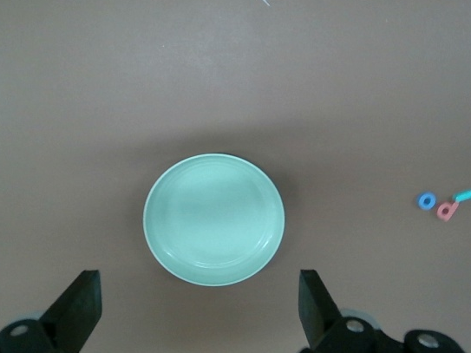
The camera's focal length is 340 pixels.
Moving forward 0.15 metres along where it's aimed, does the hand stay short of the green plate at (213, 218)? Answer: Yes
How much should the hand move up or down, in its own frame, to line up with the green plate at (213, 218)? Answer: 0.068 metres down
